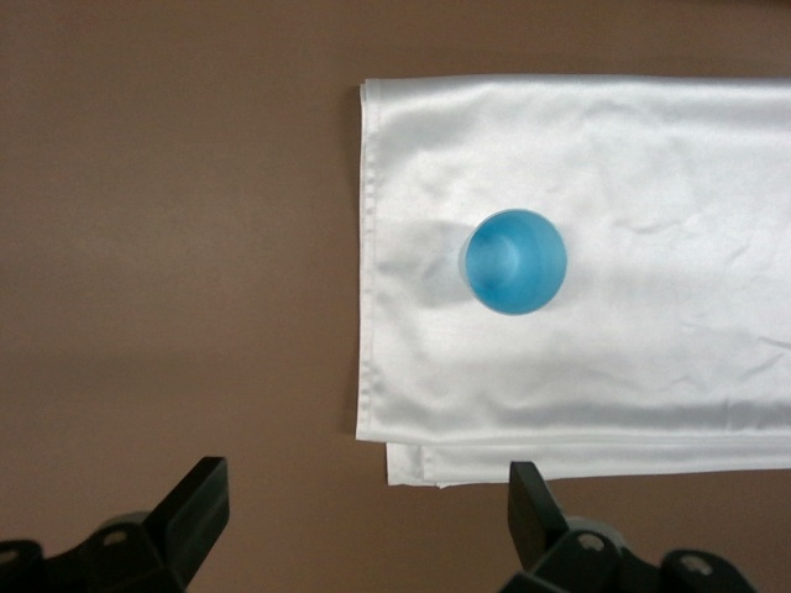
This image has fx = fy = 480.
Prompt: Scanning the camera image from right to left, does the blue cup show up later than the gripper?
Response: No.

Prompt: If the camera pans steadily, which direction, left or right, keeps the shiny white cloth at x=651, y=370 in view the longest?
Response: Right.

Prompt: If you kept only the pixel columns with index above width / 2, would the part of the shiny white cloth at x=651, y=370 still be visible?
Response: Yes.

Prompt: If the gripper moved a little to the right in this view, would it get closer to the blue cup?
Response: Yes.

